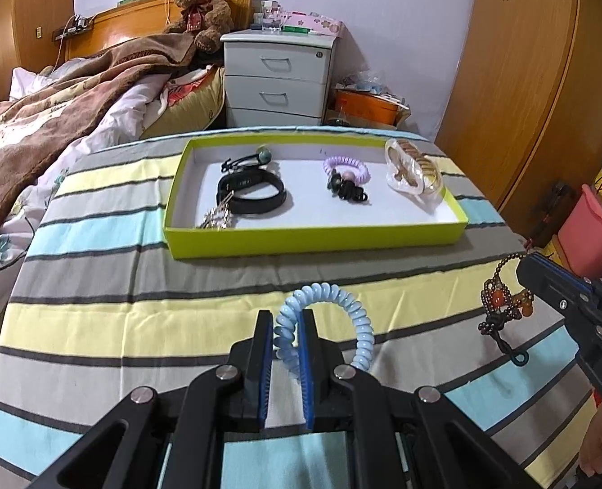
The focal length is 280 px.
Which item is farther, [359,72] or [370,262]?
[359,72]

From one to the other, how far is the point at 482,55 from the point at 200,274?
4.135 ft

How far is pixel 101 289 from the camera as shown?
17.9 centimetres

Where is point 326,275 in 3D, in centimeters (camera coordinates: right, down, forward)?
(2.0, 2.5, 21.7)

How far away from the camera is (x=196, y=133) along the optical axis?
35.2 cm

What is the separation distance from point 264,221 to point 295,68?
838mm

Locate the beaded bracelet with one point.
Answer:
(502, 302)

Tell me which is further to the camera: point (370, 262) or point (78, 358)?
point (370, 262)

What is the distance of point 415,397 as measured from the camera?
65mm

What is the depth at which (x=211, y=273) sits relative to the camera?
8.09 inches

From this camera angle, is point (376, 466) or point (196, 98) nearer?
point (376, 466)

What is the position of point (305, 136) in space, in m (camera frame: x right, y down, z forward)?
(0.006, -0.126, 0.308)

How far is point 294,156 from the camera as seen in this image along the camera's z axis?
0.319 metres

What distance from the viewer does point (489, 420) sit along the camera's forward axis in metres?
0.142

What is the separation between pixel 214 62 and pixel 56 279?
105.1 centimetres

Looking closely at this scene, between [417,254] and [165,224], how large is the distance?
0.220m

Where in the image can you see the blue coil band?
[334,297]

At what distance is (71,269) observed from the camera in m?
0.184

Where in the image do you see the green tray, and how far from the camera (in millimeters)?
(315, 239), 216 millimeters

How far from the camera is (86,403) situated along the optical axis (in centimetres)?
12.0
